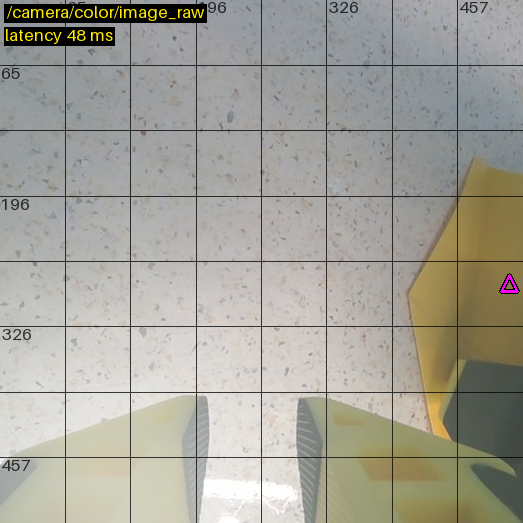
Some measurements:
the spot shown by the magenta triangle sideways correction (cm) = right: 14.7
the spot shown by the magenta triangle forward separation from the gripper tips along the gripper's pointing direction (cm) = 14.5
